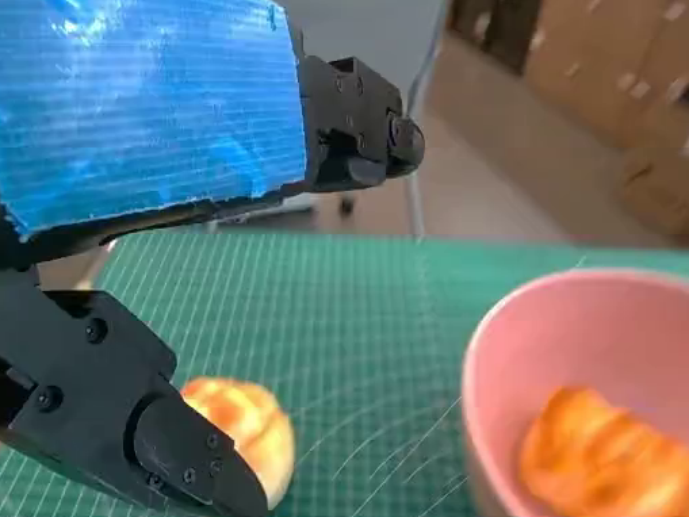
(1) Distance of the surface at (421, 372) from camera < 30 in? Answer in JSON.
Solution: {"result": true}
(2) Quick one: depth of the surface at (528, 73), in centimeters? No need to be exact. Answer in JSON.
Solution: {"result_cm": 263}
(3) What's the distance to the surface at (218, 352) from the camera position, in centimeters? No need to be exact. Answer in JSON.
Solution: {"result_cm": 36}
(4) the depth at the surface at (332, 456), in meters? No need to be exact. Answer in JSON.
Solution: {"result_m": 0.30}
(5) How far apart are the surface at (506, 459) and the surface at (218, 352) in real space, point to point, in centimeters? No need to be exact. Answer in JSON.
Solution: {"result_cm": 19}
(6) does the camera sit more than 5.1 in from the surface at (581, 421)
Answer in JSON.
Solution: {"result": true}
